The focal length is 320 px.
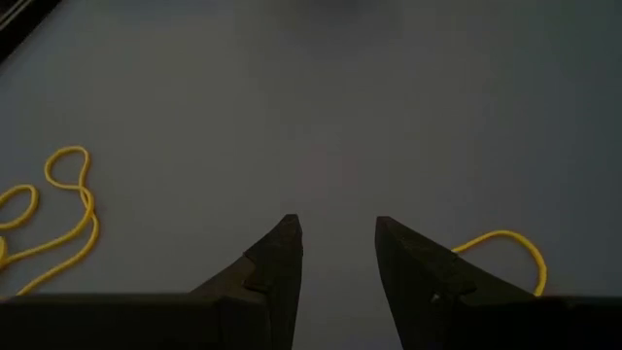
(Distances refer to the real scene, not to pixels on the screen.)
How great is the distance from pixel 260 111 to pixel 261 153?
4.1cm

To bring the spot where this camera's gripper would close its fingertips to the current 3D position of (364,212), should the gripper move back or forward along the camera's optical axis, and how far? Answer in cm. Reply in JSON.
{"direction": "forward", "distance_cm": 7.7}

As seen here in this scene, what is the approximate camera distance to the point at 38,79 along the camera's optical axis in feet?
0.997

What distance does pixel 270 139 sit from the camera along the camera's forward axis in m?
0.226

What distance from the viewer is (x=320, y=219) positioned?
18.8cm

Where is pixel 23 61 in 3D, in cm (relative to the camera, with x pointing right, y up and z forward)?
(-30.1, 12.1, 32.4)

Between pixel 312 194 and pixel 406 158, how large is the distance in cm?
6.5

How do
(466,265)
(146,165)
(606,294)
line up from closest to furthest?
(466,265), (606,294), (146,165)

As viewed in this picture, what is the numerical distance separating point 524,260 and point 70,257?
263 mm

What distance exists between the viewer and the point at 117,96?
10.80 inches

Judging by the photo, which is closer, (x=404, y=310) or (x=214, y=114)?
(x=404, y=310)

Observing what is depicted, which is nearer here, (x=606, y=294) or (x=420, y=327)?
(x=420, y=327)

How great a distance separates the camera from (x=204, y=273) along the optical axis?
17.9cm

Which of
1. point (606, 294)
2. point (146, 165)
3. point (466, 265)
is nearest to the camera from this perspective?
point (466, 265)

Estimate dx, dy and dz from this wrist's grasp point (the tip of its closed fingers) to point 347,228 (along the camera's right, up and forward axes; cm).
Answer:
(1.0, -1.0, 7.3)

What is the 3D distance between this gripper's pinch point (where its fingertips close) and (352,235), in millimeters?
73

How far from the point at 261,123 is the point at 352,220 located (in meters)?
0.103

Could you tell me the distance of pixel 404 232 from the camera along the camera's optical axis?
3.59 inches

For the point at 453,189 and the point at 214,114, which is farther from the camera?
the point at 214,114

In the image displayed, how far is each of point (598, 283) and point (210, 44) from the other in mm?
332

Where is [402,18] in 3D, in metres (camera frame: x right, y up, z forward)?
(0.081, 0.144, 0.283)

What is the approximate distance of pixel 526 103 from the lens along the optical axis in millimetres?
215

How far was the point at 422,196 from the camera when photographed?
0.188 metres

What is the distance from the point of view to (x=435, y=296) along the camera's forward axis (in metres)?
0.066

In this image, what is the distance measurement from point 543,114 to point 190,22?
327mm

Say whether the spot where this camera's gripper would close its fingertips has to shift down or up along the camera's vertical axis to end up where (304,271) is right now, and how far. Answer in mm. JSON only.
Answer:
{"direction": "down", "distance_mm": 32}

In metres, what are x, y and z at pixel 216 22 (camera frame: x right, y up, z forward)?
(-0.099, 0.158, 0.318)
